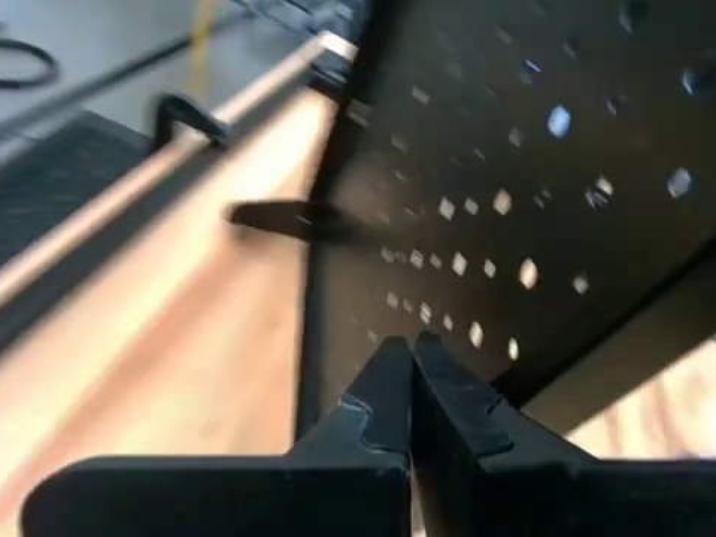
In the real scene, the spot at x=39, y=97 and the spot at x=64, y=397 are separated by 1.701 meters, point to point.
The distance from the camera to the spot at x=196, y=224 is 0.404 meters.
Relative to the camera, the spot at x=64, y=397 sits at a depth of 0.283 meters.
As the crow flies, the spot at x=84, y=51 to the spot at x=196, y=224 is 1.867 meters.
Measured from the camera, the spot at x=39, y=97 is 1.598 meters away.
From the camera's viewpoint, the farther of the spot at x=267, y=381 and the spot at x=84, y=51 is the spot at x=84, y=51.
